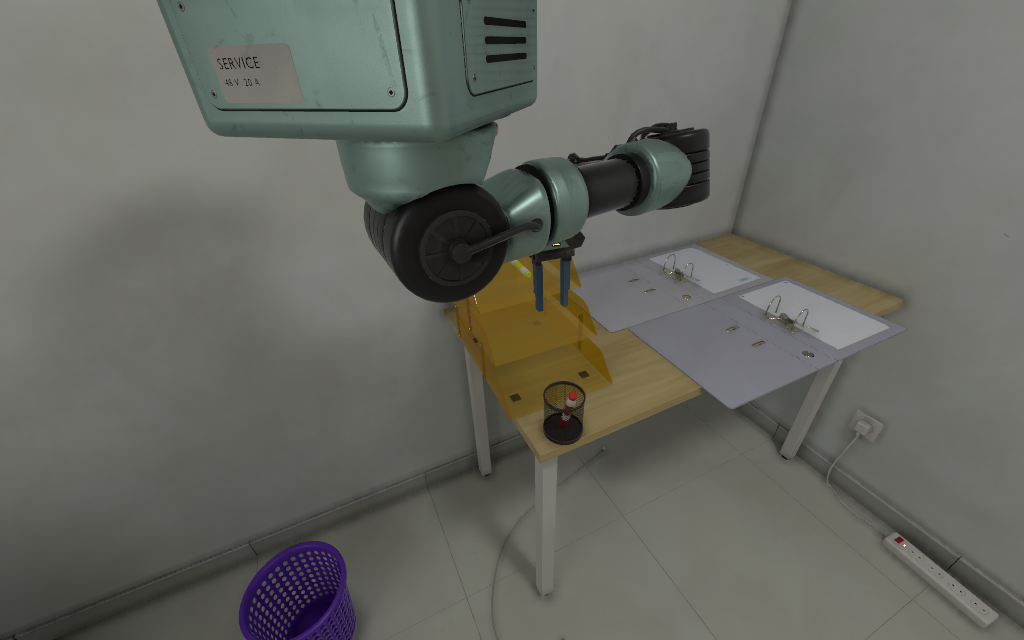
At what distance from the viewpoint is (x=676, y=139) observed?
434 mm

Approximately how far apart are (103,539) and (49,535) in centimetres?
11.2

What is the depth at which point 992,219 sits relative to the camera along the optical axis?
1.031m

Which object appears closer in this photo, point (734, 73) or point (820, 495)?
point (734, 73)

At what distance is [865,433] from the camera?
1410 mm

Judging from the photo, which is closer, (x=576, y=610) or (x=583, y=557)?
(x=576, y=610)

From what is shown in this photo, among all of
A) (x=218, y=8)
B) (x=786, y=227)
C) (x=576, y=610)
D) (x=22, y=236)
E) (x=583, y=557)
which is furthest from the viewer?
(x=786, y=227)

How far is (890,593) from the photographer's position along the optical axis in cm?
126.4

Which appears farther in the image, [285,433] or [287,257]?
[285,433]

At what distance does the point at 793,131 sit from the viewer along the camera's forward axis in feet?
4.568

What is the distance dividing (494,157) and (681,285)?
2.349 feet

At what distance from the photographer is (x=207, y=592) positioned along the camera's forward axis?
1.337m

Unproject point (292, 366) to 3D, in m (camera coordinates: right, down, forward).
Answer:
(-0.614, 0.130, 1.166)

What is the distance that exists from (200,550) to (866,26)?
2.513m

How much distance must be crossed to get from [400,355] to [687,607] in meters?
1.155

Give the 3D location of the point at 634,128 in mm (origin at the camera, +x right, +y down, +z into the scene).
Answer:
(374, -584, 1273)

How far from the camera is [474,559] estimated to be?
139.4cm

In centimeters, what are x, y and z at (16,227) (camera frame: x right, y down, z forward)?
(-94.0, -17.5, 79.1)

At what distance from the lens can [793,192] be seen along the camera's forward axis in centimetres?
144.4

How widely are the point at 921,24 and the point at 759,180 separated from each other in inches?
21.80

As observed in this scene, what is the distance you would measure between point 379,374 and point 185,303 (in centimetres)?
52.3

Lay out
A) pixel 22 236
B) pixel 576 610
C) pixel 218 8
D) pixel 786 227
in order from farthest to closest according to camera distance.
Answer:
pixel 786 227 > pixel 576 610 > pixel 22 236 > pixel 218 8

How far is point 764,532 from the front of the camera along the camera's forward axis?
1.434 m
